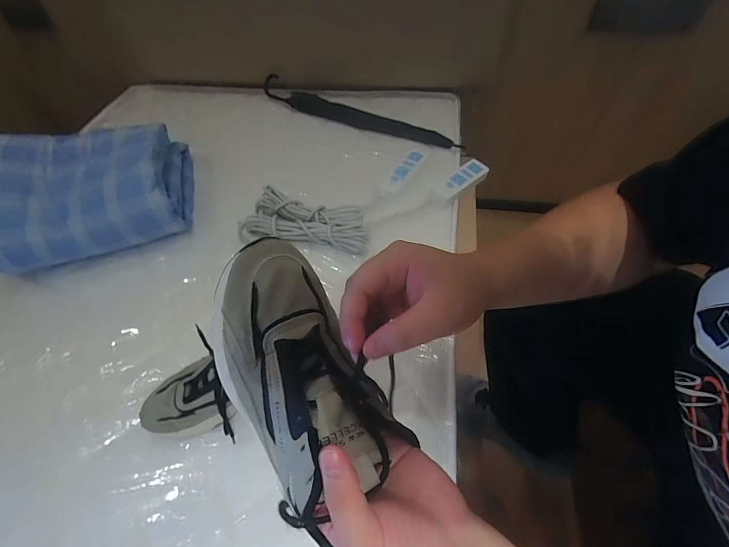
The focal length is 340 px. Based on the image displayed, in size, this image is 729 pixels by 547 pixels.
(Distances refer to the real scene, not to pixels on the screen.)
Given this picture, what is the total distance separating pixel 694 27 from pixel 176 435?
1.384 meters

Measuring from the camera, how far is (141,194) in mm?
667

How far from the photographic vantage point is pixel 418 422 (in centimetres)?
53.4

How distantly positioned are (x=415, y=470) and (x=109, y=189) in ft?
2.425

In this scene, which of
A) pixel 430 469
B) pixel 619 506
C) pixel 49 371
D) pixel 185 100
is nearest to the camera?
pixel 430 469

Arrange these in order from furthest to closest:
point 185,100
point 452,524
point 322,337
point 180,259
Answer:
1. point 185,100
2. point 180,259
3. point 322,337
4. point 452,524

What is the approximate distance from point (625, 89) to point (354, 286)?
1196mm

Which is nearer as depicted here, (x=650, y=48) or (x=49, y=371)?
(x=49, y=371)

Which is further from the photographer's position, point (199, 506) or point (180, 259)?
point (180, 259)

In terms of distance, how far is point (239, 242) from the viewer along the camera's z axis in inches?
29.10

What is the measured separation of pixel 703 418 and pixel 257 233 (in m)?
0.705

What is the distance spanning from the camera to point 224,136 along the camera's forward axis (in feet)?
3.117

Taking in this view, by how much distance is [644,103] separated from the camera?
1.021 meters

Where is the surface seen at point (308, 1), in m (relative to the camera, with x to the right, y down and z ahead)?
(-0.146, -0.705, 0.890)

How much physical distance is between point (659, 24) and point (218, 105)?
1.161m

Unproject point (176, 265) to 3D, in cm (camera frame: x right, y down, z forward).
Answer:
(-40.2, -1.7, 73.4)

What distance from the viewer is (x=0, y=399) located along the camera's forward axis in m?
0.571

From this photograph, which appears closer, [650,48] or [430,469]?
[430,469]

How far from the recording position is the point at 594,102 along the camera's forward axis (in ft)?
3.398

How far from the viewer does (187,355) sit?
2.018ft

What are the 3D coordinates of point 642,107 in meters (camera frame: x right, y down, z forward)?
(0.840, -0.501, 1.035)

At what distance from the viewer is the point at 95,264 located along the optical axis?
0.721 meters

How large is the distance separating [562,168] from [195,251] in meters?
1.285
